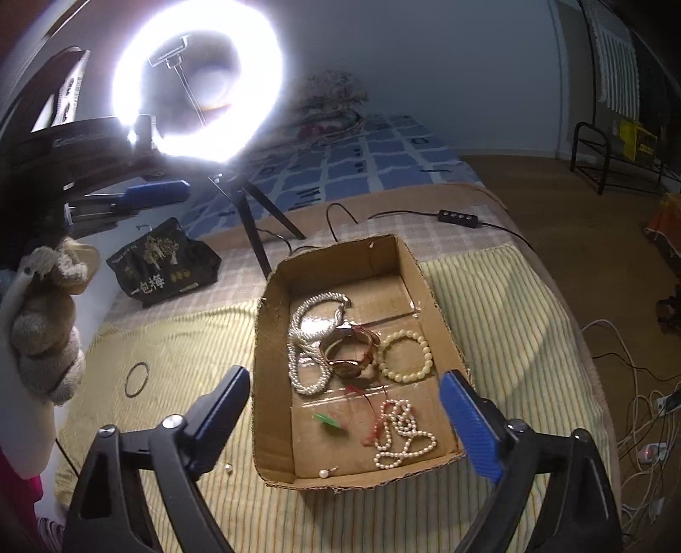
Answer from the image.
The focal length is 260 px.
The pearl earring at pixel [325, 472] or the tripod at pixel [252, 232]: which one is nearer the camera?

pearl earring

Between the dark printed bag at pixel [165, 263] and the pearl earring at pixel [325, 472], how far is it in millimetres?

445

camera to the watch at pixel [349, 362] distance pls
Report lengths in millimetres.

251

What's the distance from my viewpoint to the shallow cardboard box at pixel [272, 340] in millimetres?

278

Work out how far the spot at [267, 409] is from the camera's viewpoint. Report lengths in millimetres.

218

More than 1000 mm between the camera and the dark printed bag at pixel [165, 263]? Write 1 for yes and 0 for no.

0

